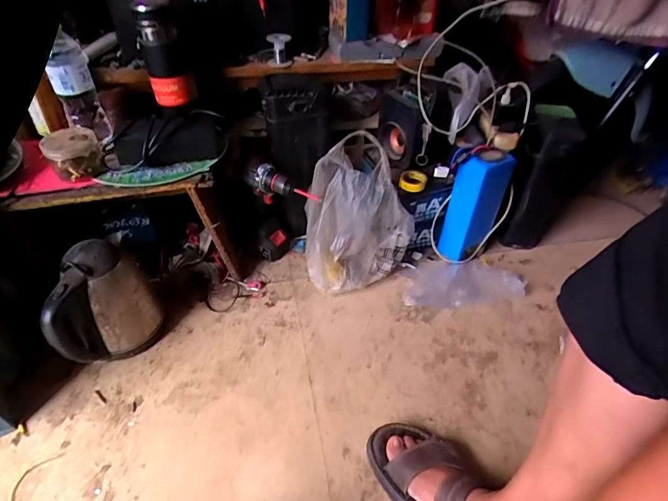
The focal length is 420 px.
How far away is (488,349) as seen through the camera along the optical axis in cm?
86.5

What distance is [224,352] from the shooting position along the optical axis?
2.729ft

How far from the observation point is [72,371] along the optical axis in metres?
0.799

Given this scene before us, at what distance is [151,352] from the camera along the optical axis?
839mm

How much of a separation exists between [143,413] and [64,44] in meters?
0.647

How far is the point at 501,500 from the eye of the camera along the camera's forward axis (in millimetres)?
522

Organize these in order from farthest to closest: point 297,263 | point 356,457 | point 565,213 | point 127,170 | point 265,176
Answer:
point 565,213 > point 297,263 > point 265,176 > point 127,170 > point 356,457

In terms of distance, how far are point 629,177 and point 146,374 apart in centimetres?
144.2

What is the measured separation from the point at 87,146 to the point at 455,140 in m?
0.751

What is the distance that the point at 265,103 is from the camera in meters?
0.865

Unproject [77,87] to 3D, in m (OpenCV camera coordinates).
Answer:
(-0.442, -0.282, 0.728)

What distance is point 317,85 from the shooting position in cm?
91.7

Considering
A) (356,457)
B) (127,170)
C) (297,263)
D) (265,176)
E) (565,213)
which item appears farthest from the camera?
(565,213)

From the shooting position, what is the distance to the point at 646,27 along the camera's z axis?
92.5cm

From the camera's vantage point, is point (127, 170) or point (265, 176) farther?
point (265, 176)

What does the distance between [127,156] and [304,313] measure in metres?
0.456

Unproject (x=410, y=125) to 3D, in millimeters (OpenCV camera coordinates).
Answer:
(162, -265, 896)

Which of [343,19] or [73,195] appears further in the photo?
[343,19]

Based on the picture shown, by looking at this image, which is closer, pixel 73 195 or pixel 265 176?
pixel 73 195

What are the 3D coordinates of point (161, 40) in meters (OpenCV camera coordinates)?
(-0.308, -0.374, 0.752)

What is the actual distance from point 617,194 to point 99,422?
1.499 m

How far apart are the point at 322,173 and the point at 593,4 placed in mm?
681

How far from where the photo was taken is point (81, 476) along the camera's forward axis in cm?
67.1
